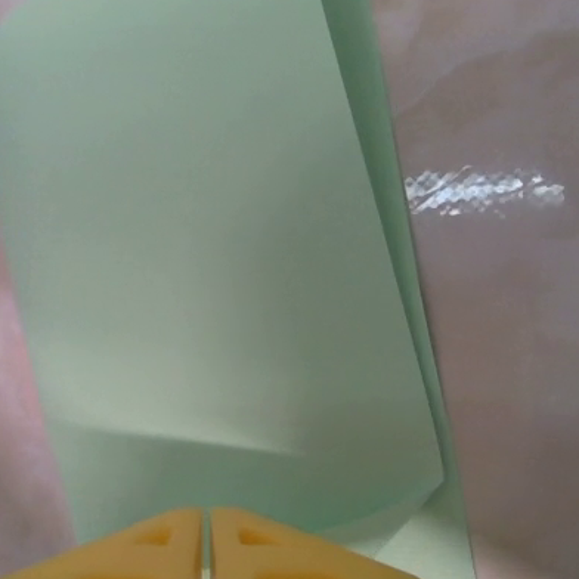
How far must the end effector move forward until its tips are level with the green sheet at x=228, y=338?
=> around 2.8 centimeters
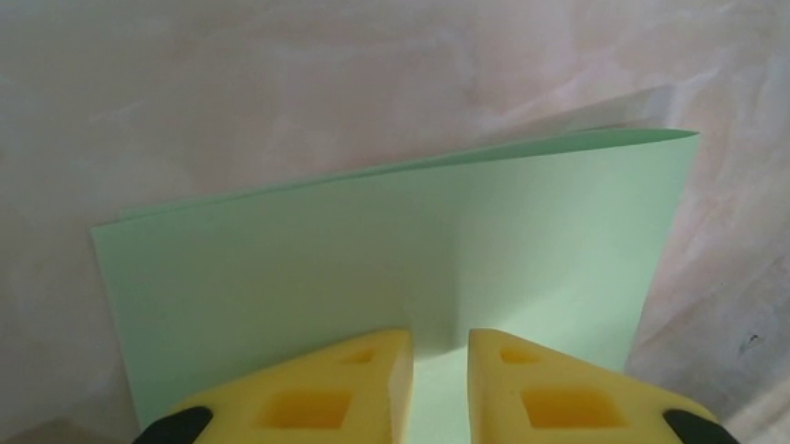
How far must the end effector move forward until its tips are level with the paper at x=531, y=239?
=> around 1.3 centimeters
